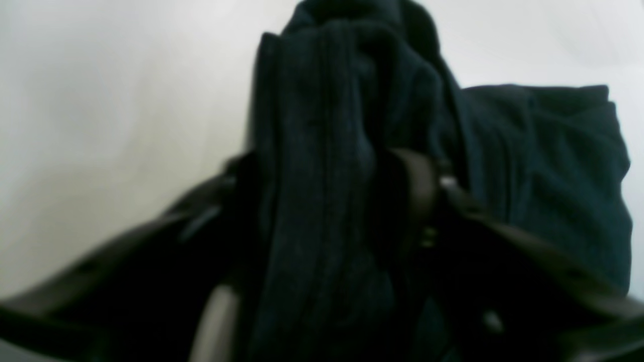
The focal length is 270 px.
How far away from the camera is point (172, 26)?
9.3cm

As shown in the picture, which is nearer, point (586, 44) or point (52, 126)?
point (52, 126)

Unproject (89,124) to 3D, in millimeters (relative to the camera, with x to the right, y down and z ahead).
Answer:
(-74, -18, 84)

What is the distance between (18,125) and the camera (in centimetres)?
7.7

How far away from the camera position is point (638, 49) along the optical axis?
0.246 m

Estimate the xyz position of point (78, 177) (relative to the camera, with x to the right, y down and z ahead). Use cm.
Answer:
(-7.6, -0.2, 8.3)

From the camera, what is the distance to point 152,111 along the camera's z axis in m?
0.090

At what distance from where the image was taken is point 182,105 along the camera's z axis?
0.308ft

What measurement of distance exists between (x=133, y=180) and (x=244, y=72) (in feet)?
0.177

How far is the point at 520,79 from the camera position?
0.553ft

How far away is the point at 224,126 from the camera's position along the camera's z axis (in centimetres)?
9.9

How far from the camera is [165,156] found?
92mm

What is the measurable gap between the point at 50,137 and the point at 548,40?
0.268 meters

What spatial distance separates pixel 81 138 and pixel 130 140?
0.013 meters

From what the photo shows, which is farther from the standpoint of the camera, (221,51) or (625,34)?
(625,34)

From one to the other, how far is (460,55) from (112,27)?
155 millimetres

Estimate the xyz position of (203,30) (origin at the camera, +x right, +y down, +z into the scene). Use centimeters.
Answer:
(-4.4, -5.4, 9.6)

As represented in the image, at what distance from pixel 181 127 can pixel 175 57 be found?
24 mm

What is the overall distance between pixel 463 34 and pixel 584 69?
0.437 ft

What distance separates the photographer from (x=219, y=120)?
98mm
